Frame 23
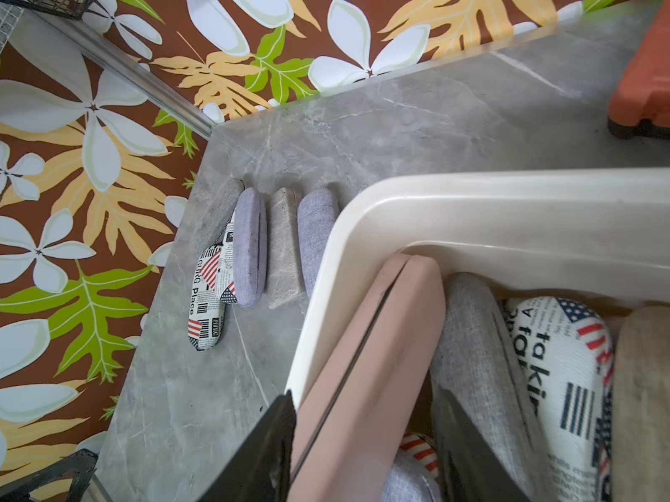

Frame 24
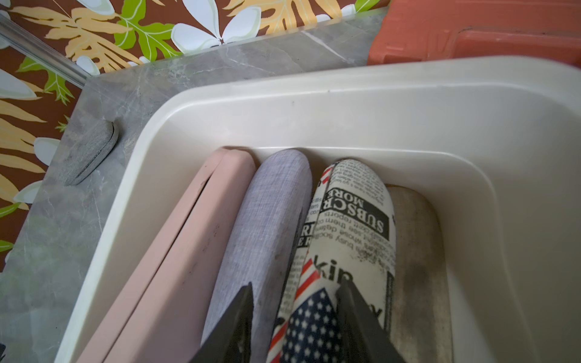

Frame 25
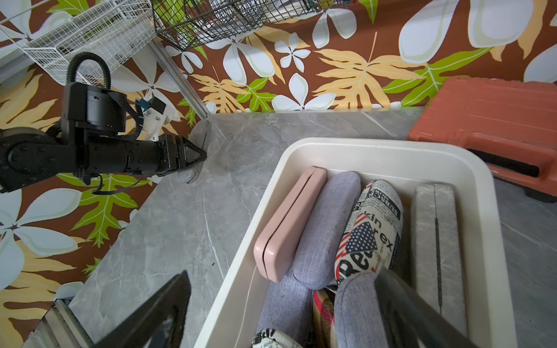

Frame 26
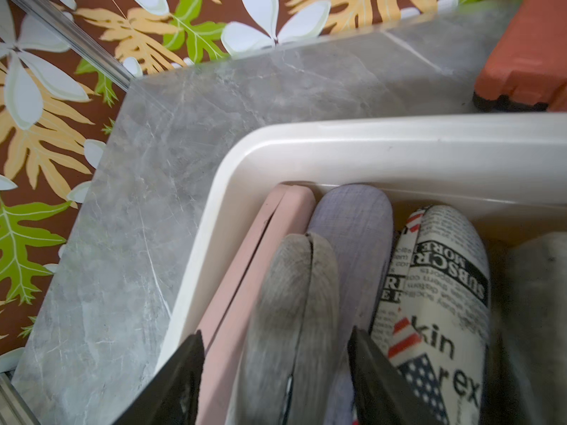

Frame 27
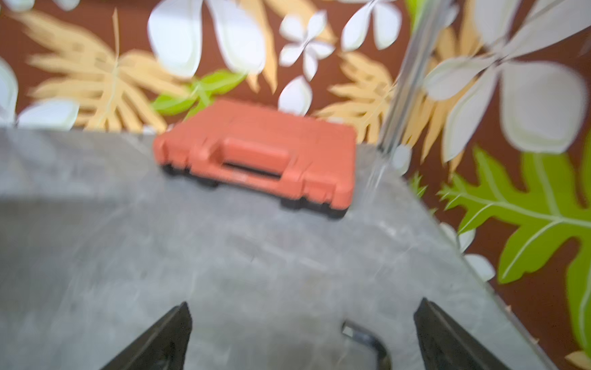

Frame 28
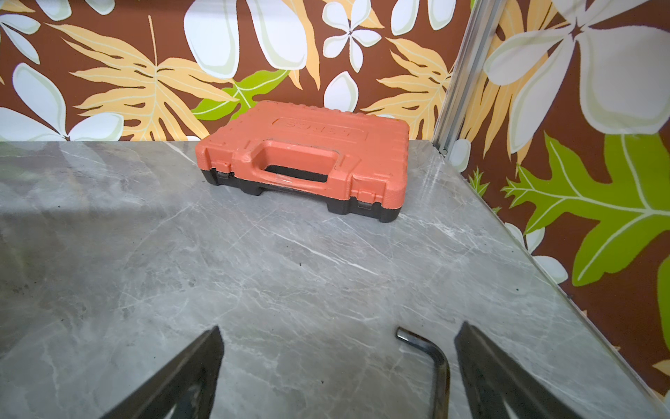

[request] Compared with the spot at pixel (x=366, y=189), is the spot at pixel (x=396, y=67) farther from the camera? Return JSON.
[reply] {"answer": true}
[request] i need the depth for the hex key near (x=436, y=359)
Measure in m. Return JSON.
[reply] {"answer_m": 0.180}
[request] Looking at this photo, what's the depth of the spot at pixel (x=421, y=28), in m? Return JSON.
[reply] {"answer_m": 0.389}
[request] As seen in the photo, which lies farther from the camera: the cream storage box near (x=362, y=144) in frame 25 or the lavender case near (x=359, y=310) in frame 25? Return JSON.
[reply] {"answer": "cream storage box"}
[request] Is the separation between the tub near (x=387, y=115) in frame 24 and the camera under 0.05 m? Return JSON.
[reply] {"answer": false}
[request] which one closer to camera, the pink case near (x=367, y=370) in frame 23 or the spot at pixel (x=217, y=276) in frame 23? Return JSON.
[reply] {"answer": "pink case near (x=367, y=370) in frame 23"}
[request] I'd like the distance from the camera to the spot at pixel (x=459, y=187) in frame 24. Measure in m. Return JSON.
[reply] {"answer_m": 0.133}
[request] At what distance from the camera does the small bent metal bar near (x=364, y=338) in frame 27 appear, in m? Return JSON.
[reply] {"answer_m": 0.187}
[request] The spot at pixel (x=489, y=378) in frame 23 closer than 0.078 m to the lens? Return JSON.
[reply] {"answer": false}
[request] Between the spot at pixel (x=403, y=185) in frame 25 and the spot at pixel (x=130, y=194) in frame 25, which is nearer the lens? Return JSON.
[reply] {"answer": "spot at pixel (x=403, y=185) in frame 25"}
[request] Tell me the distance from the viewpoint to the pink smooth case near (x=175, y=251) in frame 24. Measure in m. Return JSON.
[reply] {"answer_m": 0.121}
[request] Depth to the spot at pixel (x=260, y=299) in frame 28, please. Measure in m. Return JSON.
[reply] {"answer_m": 0.211}
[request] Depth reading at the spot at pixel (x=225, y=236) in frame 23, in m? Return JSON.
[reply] {"answer_m": 0.475}
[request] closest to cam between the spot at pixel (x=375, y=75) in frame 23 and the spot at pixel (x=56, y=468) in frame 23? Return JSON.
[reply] {"answer": "spot at pixel (x=56, y=468) in frame 23"}
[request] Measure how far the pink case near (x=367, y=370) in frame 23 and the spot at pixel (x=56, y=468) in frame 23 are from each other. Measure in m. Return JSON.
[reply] {"answer_m": 0.286}
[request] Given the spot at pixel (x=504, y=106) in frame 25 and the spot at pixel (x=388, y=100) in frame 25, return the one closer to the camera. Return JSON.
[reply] {"answer": "spot at pixel (x=504, y=106) in frame 25"}
